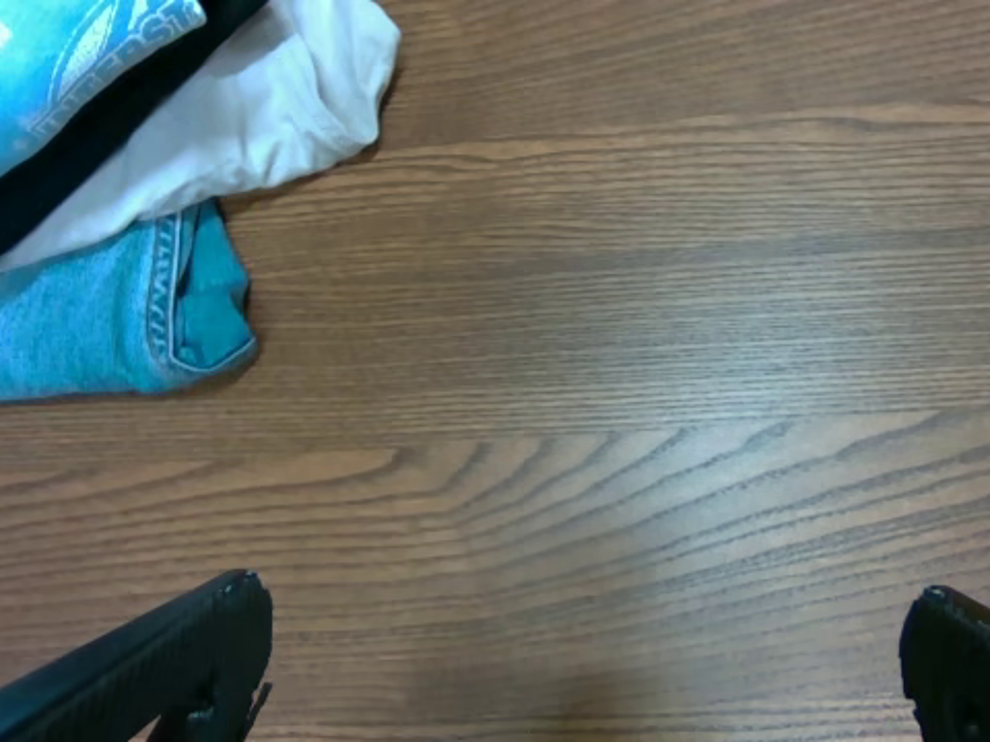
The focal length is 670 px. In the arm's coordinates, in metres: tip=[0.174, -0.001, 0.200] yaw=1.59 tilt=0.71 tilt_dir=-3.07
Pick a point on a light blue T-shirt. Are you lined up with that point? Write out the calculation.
Light blue T-shirt: pixel (27, 54)
Where the gripper would land, going straight down: (612, 568)
Offset right in the picture ≈ -0.205 m
Offset up in the picture ≈ 0.176 m
Picture right, in the arm's axes = (cos(yaw), sin(yaw)) = (cos(1.59), sin(1.59)) = (-0.019, 1.000)
Picture up, in the arm's axes = (-sin(yaw), cos(yaw)) = (-1.000, -0.019)
Move = offset right × picture right + offset up × picture up = -0.205 × (-0.019, 1.000) + 0.176 × (-1.000, -0.019) = (-0.172, -0.208) m
New position = tip + move = (0.174, -0.001) + (-0.172, -0.208) = (0.002, -0.209) m
Distance to move = √((-0.172)² + (-0.208)²) = 0.270 m
Lined up (within 0.02 m)? 0.270 ≥ 0.02, so no
